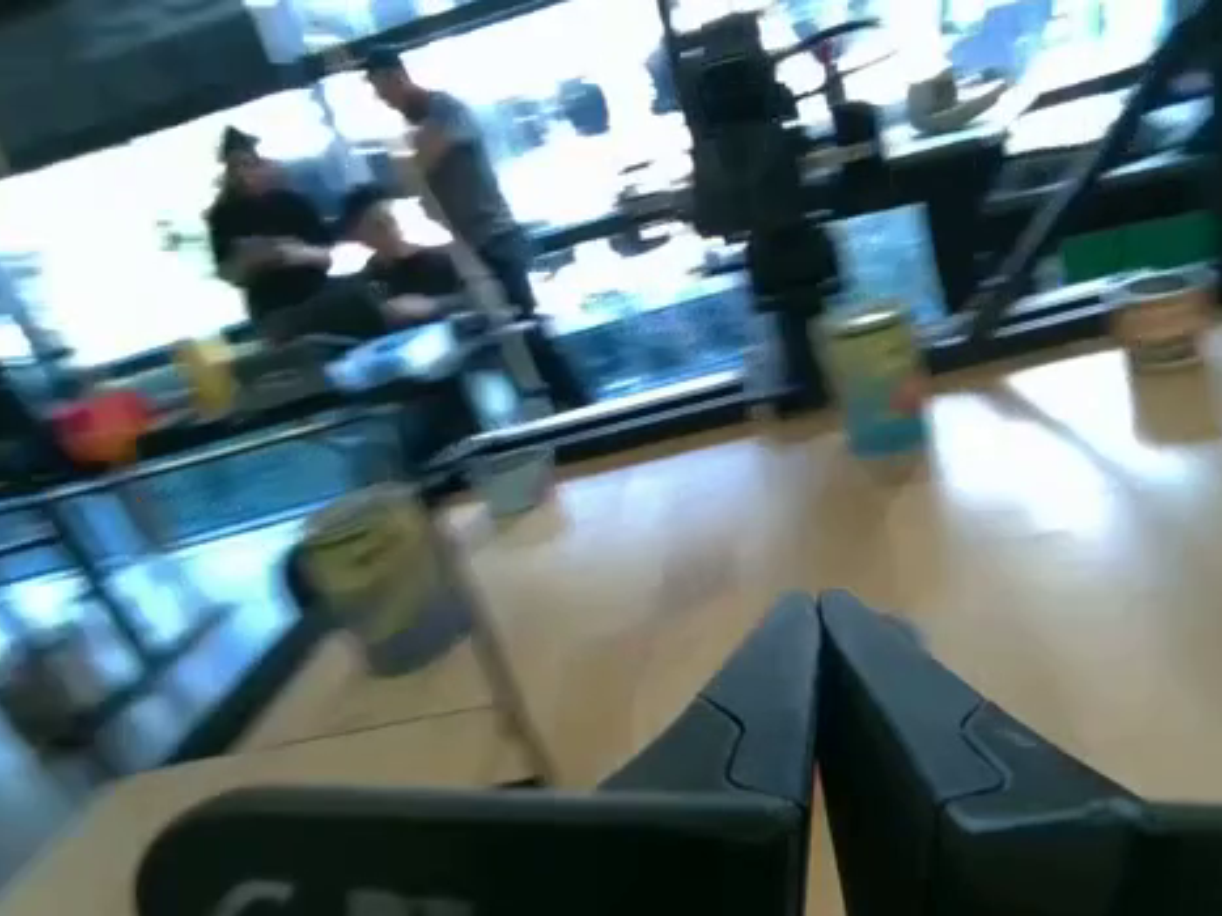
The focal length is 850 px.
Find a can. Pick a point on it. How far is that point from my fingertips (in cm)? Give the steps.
Where the fingertips would meet: pixel (807, 627), depth ≈ 11.0 cm
Can: pixel (875, 370), depth ≈ 57.8 cm
Forward = object depth − fingertip depth = 57.8 − 11.0 = 46.8 cm
Right of the fingertips ≈ 8.9 cm
Down from the fingertips ≈ -9.3 cm
Distance = √(forward² + right² + down²) = √(46.8² + 8.9² + (-9.3)²) = 48.5 cm
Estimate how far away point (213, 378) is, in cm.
214.3
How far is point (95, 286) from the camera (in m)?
2.778
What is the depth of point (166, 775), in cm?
38.2
